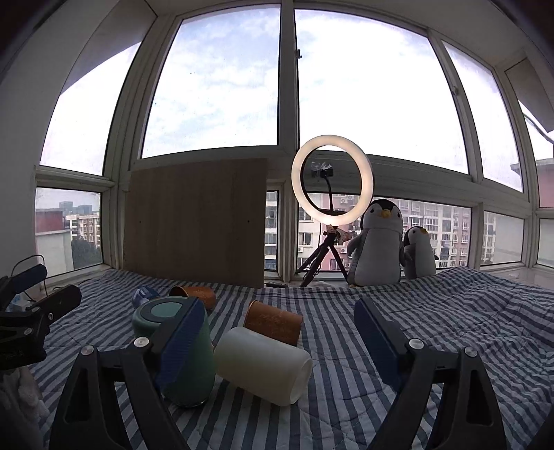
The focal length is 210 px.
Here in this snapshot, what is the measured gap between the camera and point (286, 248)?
2.323 ft

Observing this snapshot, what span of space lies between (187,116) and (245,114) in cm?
24.1

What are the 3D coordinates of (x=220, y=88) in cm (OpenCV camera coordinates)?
(-23.2, -60.0, 67.1)

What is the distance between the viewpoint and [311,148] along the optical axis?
549 millimetres

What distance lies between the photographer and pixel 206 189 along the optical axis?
0.65 metres

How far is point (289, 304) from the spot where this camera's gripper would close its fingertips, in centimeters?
37.6

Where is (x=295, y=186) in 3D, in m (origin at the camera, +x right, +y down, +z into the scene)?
(0.052, -0.160, 0.627)

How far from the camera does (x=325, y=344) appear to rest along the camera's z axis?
315mm

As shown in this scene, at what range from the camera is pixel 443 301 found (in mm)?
413

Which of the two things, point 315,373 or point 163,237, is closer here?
point 315,373

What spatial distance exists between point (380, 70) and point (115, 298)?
1.28 m

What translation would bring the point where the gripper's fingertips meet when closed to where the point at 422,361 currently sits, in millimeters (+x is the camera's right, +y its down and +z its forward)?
(50, 7, -76)

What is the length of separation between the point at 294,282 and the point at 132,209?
653 millimetres

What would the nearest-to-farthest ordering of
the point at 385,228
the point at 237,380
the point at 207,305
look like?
1. the point at 237,380
2. the point at 207,305
3. the point at 385,228

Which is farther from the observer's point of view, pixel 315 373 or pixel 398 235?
pixel 398 235

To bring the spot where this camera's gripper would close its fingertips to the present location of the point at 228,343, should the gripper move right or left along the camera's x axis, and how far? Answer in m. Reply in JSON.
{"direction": "left", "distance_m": 0.055}

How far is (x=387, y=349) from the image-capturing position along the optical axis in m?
0.07

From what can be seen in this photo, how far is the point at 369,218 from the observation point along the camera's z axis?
63.5 centimetres

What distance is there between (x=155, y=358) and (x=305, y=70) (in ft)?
3.19

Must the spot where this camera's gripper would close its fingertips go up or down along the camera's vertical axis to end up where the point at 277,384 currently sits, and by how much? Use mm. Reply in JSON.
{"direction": "down", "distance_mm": 98}

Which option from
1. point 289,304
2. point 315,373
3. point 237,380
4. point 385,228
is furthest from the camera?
point 385,228

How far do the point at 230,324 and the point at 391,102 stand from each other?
38.41 inches

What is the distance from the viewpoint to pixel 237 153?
26.55 inches

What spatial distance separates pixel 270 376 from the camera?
17.0 centimetres

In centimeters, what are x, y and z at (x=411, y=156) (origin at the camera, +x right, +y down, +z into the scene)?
(53.9, -33.7, 69.4)

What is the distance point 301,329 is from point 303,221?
432mm

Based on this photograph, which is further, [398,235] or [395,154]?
[395,154]
